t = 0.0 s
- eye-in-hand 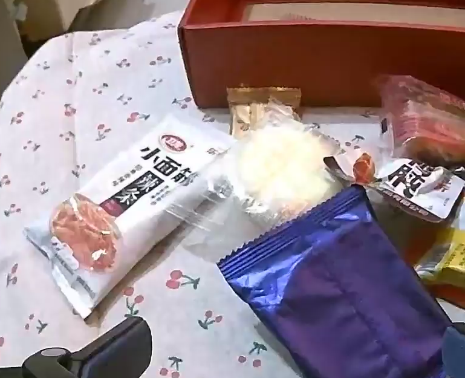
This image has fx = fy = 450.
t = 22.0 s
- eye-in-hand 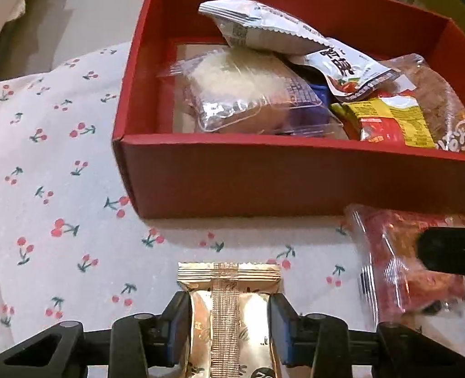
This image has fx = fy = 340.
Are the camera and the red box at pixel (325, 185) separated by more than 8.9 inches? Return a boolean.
False
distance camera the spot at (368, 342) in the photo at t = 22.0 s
3.3 inches
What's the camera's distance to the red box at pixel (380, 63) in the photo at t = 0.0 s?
11.1 inches
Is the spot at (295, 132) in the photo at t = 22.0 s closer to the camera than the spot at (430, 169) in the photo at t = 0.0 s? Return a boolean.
True
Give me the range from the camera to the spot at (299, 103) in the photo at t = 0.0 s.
12.2 inches
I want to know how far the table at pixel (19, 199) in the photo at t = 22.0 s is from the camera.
7.5 inches
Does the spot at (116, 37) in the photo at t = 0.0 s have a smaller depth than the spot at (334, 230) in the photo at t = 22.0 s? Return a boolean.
False
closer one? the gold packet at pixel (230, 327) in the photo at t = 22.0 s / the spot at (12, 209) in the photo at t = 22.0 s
The gold packet at pixel (230, 327) in the photo at t = 22.0 s
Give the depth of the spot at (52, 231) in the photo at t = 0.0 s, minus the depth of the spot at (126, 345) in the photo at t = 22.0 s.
6.3 inches
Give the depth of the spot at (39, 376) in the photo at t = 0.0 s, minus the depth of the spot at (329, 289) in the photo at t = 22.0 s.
-3.9 inches
